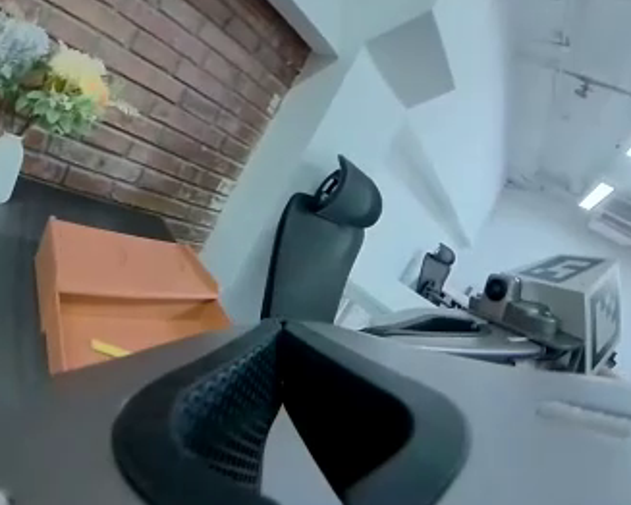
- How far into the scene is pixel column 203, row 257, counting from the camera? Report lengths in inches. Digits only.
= 35.9
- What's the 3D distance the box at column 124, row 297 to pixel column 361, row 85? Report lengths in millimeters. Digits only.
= 811
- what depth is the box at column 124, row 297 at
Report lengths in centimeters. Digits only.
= 31.0
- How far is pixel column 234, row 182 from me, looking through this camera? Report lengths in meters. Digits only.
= 0.865
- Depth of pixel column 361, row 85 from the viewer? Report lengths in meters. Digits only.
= 0.773
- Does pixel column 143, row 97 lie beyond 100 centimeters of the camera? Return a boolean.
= False
